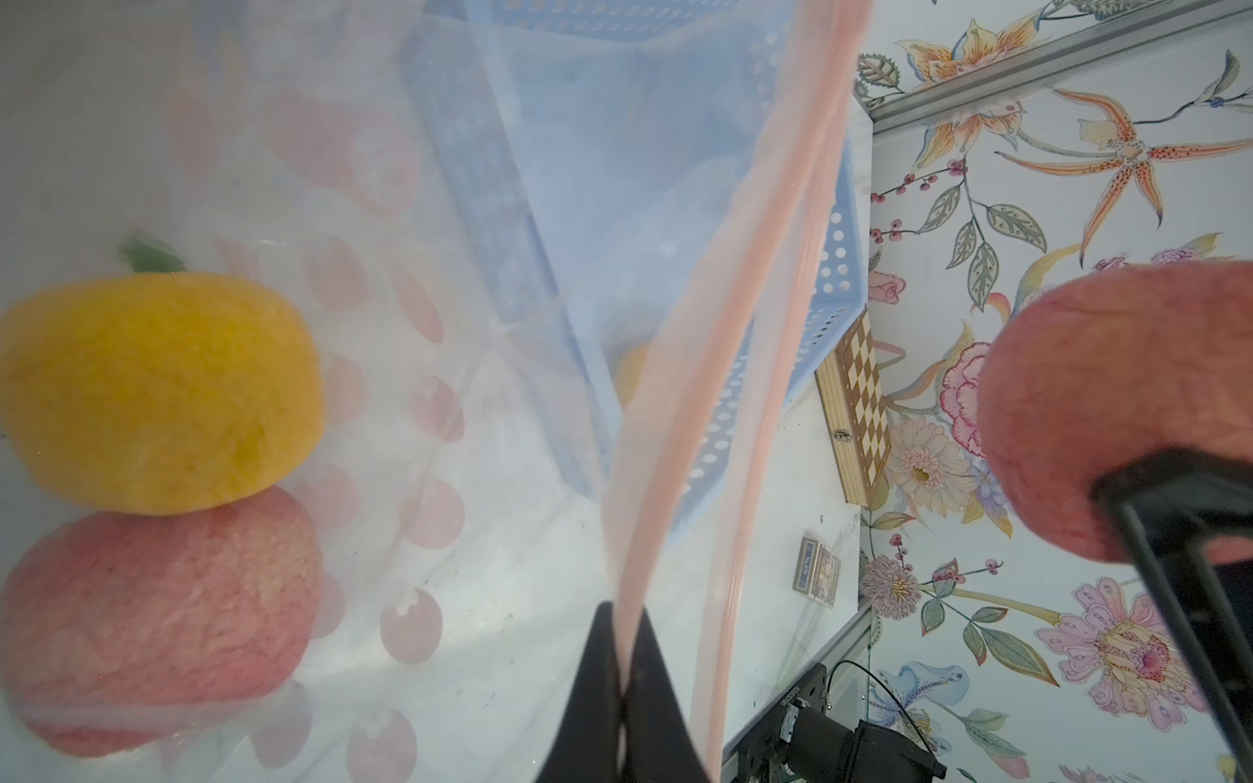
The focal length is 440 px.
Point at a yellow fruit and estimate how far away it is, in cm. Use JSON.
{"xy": [163, 412], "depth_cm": 11.7}
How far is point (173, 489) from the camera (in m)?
0.121
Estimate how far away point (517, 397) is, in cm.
24.2
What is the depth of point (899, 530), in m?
0.694
